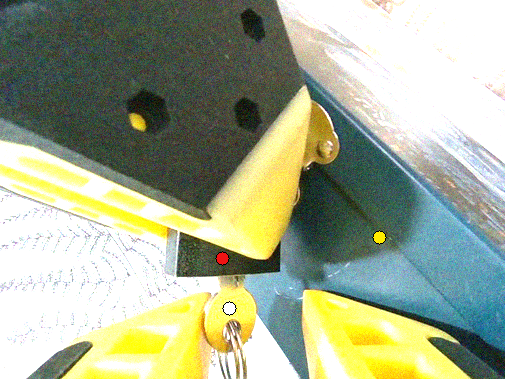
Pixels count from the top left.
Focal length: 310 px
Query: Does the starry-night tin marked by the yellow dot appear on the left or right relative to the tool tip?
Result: right
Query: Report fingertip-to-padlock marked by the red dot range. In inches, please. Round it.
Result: 1
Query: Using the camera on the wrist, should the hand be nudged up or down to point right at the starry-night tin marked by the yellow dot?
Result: up
